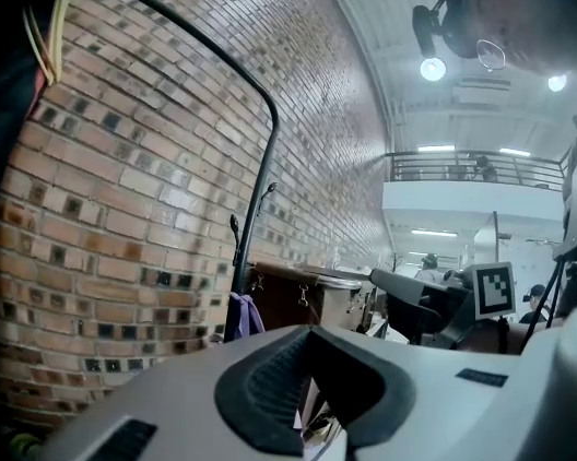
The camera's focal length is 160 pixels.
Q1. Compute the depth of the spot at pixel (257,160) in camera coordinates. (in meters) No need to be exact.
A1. 0.71 m

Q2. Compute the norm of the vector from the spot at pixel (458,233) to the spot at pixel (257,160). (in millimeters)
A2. 5824 mm

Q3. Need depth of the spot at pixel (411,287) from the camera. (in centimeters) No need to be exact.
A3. 17 cm

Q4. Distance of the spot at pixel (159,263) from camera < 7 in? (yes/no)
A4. no

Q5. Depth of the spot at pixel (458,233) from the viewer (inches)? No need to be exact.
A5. 135 in

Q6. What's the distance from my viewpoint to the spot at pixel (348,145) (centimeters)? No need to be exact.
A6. 153 cm

